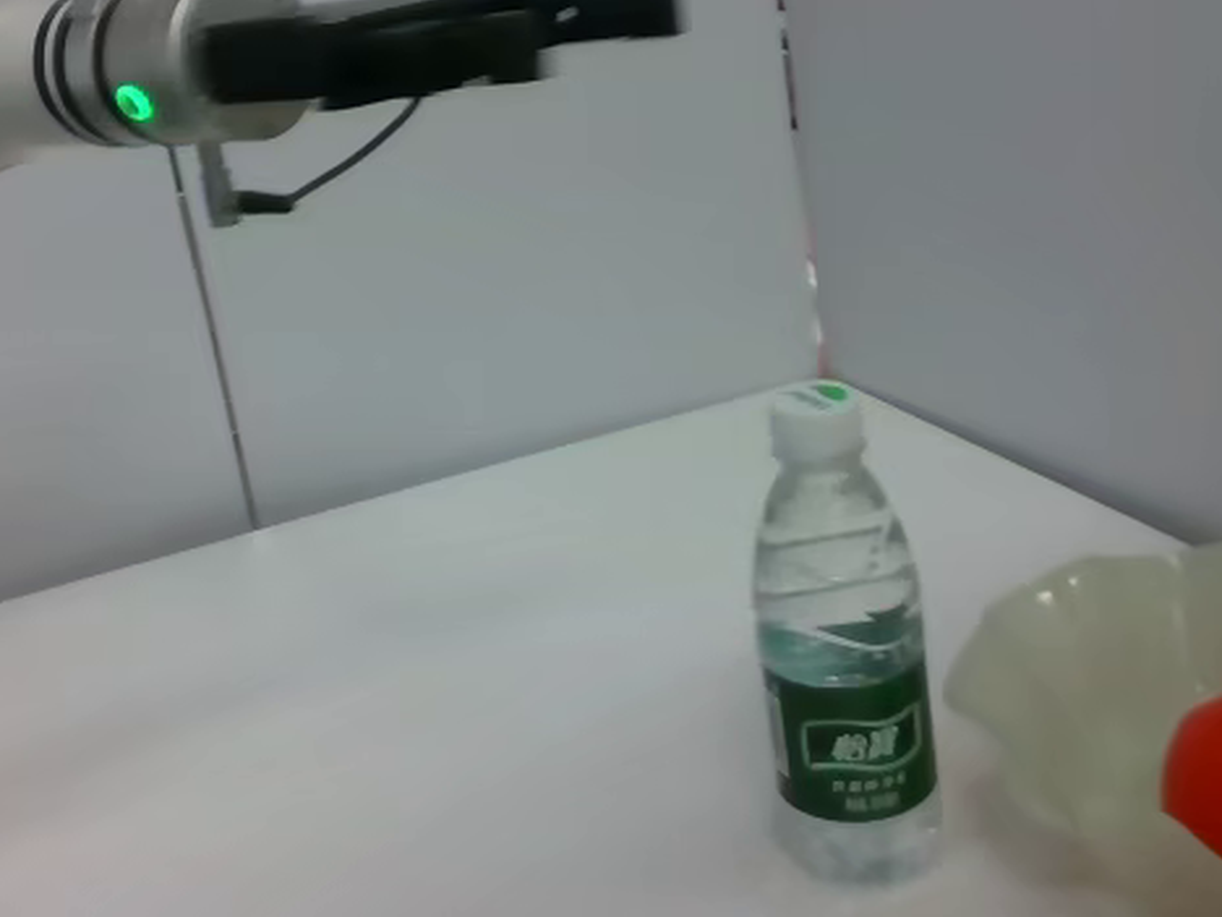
How wide must the gripper open to fit around the bottle cap at (818, 414) (centimeters)? Return JSON.
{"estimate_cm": 3.1}

